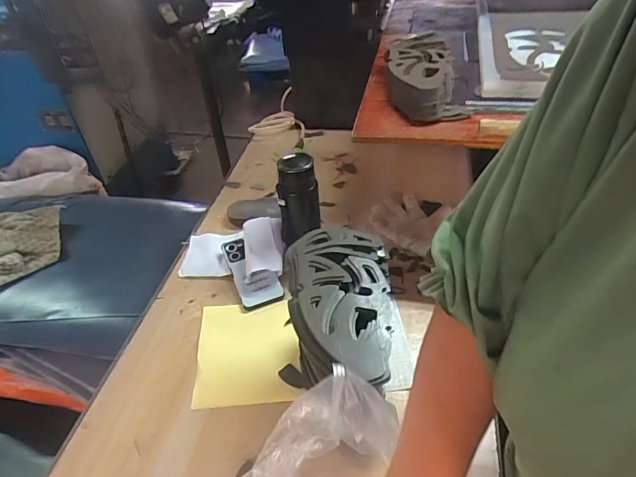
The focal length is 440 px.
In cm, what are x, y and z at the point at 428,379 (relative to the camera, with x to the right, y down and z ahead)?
(8.3, 10.8, 34.3)

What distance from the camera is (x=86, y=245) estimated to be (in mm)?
1359

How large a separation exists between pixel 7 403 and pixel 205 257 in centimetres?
96.3

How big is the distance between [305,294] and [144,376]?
0.357 meters

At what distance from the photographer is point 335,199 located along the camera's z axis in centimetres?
110.8

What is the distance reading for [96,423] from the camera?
2.197ft

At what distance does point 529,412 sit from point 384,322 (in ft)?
0.826

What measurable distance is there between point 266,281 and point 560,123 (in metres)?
0.662

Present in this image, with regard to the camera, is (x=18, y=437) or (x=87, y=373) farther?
(x=18, y=437)

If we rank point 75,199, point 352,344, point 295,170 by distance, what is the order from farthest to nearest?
point 75,199, point 295,170, point 352,344

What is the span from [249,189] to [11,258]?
0.744 m

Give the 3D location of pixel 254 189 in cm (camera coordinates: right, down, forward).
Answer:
(-16.4, -12.7, 113.0)

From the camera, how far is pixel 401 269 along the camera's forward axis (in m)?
0.884

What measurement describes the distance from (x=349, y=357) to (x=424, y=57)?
66.4cm

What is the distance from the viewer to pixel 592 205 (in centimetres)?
22.7

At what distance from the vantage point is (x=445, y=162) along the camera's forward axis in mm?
1171

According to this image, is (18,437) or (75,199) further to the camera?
(75,199)

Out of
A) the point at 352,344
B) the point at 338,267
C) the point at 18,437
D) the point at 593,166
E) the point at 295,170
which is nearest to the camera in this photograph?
the point at 593,166

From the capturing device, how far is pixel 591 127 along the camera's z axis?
22.3 centimetres

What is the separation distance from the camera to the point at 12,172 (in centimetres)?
183.5

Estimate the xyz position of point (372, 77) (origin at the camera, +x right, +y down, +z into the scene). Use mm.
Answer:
(114, -342, 947)

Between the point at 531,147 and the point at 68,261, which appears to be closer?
the point at 531,147

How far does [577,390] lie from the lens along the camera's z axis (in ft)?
0.780
